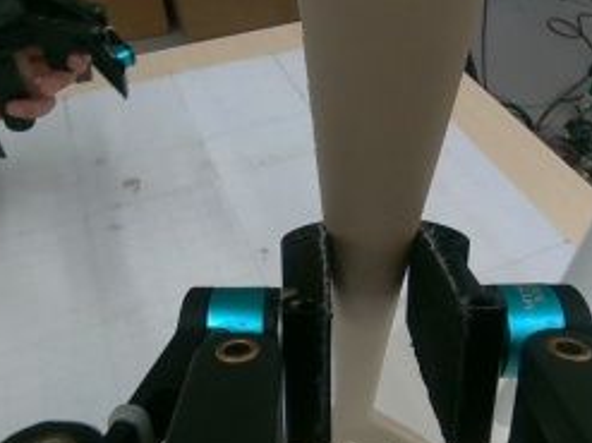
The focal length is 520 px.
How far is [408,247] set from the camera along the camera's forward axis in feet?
0.32

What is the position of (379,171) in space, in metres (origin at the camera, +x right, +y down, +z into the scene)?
(0.012, -0.007, 0.076)

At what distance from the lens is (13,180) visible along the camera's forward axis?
0.52m

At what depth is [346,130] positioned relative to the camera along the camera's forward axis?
7.2 cm

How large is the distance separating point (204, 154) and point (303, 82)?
162mm

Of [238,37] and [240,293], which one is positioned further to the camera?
[238,37]

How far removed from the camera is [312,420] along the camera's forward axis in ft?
0.26

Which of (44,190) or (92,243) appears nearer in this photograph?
(92,243)

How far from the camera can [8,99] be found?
1.348 ft

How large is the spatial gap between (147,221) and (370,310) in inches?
15.36

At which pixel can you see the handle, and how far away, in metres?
(372,140), 0.071 metres

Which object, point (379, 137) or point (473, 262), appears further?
point (473, 262)

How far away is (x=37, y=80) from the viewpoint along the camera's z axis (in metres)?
0.41

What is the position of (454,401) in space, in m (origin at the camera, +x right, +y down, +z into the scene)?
(0.024, 0.027, 0.077)

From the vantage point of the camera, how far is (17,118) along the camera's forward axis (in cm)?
42.6

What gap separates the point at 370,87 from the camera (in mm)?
65

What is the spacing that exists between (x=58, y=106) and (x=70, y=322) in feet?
0.99

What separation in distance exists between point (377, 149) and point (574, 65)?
2040mm
